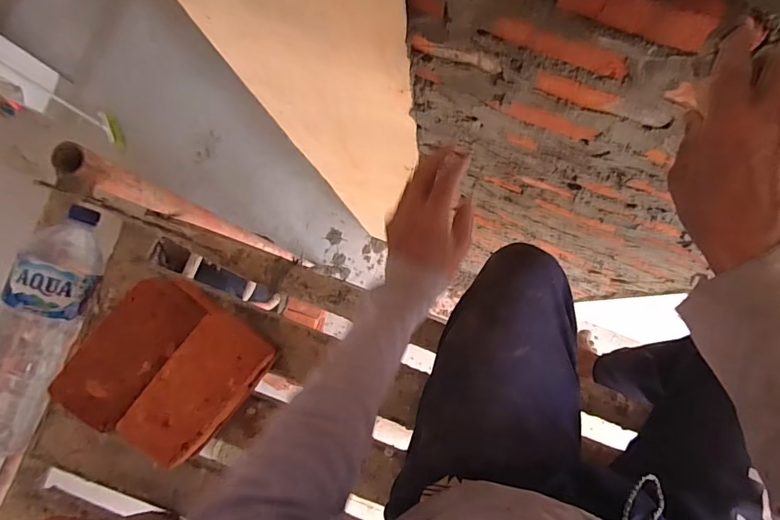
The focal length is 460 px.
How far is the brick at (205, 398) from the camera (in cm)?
50.7
